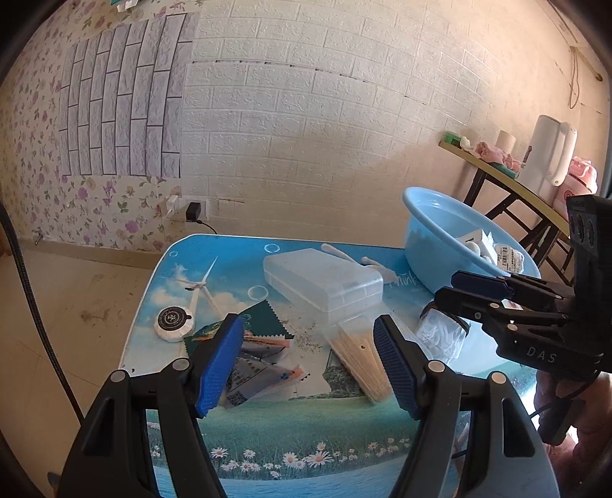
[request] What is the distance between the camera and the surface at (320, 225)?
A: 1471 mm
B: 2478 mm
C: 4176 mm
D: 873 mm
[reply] D
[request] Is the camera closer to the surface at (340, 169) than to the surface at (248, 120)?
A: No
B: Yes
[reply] A
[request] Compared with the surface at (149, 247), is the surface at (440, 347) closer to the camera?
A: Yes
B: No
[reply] A
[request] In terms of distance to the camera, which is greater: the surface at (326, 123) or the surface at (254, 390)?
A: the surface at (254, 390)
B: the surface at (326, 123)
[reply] B
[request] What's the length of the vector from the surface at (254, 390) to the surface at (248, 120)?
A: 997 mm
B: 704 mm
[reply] B
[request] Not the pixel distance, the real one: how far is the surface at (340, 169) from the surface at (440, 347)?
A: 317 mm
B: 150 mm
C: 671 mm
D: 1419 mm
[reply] C
